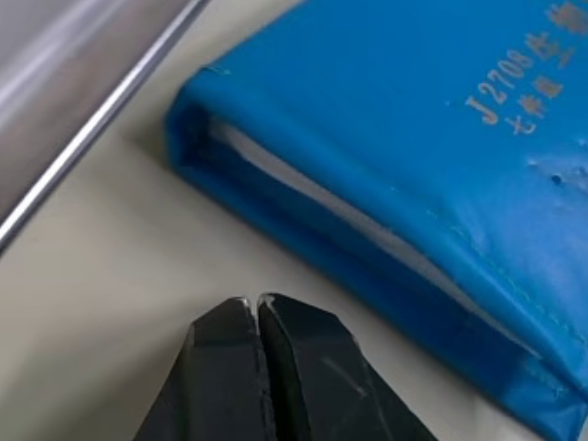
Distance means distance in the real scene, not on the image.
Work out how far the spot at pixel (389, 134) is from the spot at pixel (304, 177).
roughly 1.6 cm
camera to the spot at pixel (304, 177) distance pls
roughly 11.9 cm
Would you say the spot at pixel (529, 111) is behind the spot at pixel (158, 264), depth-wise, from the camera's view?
yes
